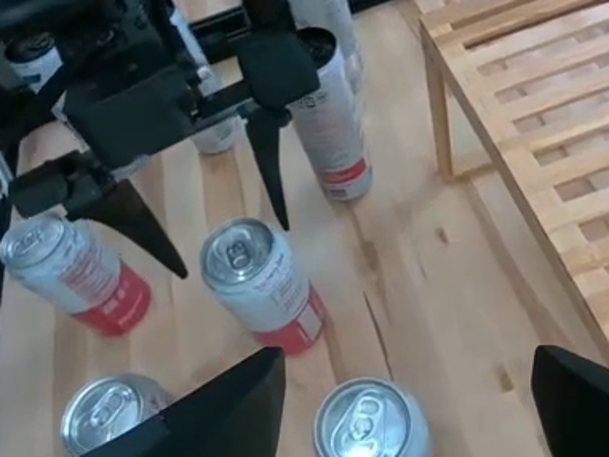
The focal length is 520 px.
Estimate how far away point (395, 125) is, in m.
0.55
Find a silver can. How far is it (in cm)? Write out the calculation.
Position in the image: (371, 437)
Endpoints: (314, 432), (431, 449)
Size in pixels = √((431 − 314)² + (449 − 432)²) = 118 px
Actual size ≈ 6.7 cm
Depth = focal length × actual size / size in pixels = 520 × 6.7 / 118 = 29.5 cm
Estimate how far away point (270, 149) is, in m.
0.31
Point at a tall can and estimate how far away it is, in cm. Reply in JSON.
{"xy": [326, 111], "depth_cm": 41.3}
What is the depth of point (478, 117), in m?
0.31
